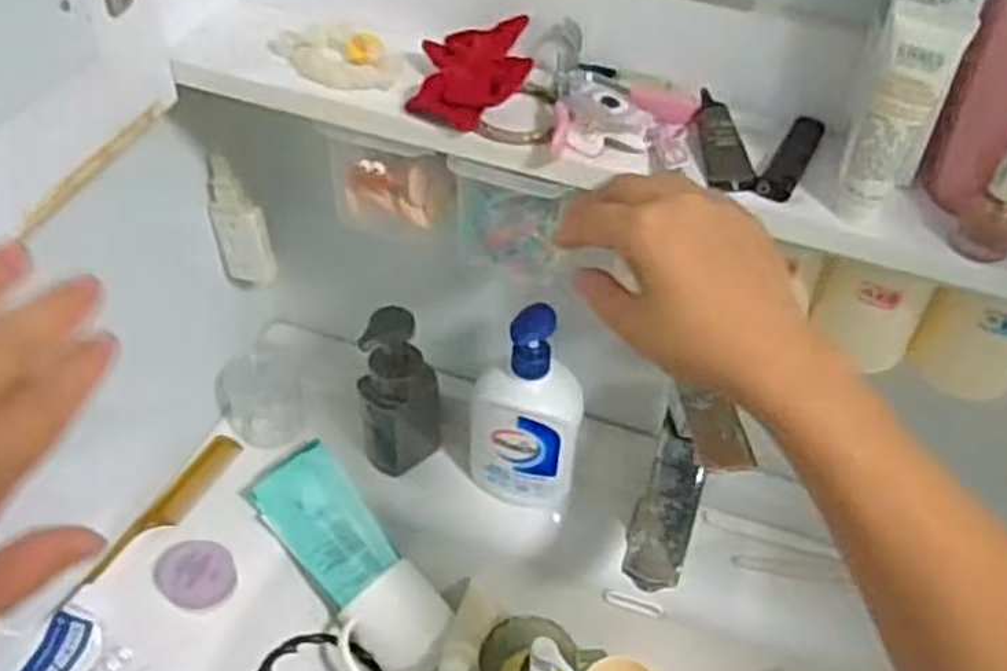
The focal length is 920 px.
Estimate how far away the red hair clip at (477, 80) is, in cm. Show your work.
Edge pixels: (406, 110), (526, 15)
Real size ≈ 8.9 cm
Size in the image = sqrt((526 - 406)^2 + (110 - 15)^2) = 153 px
Distance = focal length * real size / size in the image = 920 * 8.9 / 153 = 53.5 cm
